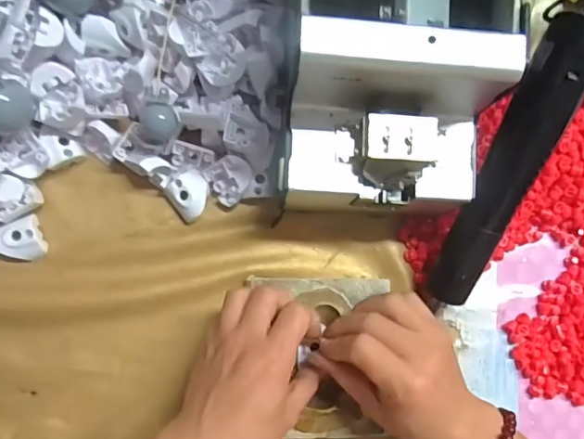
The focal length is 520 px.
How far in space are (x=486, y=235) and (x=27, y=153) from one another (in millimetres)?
326

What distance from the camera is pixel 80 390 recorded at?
382 millimetres

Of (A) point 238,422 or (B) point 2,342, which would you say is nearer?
(A) point 238,422

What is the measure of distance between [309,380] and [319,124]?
17.0 cm

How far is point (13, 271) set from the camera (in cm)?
38.9

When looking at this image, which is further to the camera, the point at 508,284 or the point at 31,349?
the point at 508,284

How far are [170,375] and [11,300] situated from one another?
12.6 cm

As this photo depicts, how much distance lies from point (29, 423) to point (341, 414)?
9.04 inches

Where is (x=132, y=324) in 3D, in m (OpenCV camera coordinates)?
(-0.120, 0.080, 0.391)

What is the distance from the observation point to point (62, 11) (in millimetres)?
374

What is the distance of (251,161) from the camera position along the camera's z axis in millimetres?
400

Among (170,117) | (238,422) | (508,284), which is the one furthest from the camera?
(508,284)

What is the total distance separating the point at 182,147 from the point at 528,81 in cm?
23.9

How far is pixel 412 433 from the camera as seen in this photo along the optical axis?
0.310 metres

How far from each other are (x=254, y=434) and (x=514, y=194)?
0.228m

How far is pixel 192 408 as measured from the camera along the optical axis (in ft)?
1.005

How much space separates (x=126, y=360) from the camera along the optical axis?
38.7 centimetres

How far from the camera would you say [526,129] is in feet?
1.105

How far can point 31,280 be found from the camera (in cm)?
38.8

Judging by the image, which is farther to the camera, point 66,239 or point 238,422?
point 66,239

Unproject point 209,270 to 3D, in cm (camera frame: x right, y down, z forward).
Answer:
(-6.4, 4.1, 40.4)

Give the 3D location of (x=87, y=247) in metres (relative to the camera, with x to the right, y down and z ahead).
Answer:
(-0.152, 0.023, 0.396)

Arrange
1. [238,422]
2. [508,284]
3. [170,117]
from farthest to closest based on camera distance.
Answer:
[508,284]
[170,117]
[238,422]
